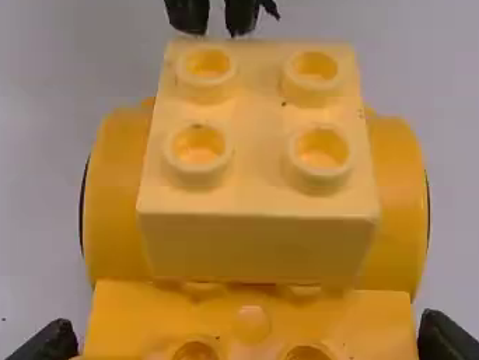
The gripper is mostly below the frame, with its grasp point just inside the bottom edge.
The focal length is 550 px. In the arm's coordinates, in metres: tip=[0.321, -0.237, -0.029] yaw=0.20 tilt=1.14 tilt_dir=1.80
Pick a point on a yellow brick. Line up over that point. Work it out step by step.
Yellow brick: pixel (257, 194)
Spot straight below the gripper: (246, 345)
Gap right in the picture ≈ 0.004 m
Gap up in the picture ≈ 0.007 m
Picture right, in the arm's axes = (cos(yaw), sin(yaw)) = (cos(0.20), sin(0.20)) = (0.980, 0.199)
Picture up, in the arm's axes = (-sin(yaw), cos(yaw)) = (-0.199, 0.980)
Move = gap right * picture right + gap up * picture up = 0.004 * (0.980, 0.199) + 0.007 * (-0.199, 0.980) = (0.003, 0.008) m
Goal = tip + move = (0.321, -0.237) + (0.003, 0.008) = (0.324, -0.229) m
Length of the move = sqrt(0.003^2 + 0.008^2) = 0.009 m
Lined up before the move (within 0.02 m)? 0.009 < 0.02, so yes
